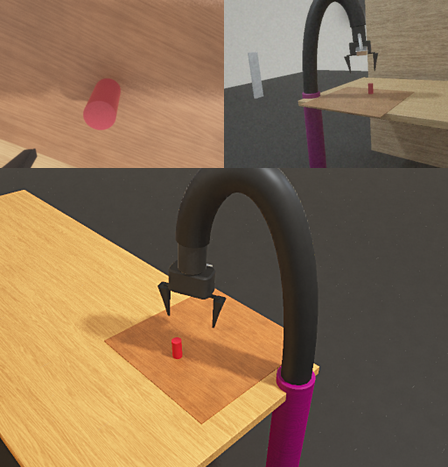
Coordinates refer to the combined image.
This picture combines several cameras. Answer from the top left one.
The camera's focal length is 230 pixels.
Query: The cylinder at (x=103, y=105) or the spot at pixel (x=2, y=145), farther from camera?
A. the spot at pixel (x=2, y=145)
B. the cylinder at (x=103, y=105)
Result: A
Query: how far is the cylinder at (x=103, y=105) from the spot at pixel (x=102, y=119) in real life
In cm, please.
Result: 1.2 cm.
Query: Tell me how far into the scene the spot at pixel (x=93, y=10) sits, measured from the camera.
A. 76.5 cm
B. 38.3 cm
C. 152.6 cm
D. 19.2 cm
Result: D
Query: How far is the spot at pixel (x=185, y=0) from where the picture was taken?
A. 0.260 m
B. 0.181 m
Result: B
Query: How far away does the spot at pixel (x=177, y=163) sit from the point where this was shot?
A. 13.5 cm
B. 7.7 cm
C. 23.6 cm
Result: C
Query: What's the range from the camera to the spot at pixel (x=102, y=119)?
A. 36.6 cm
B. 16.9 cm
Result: B
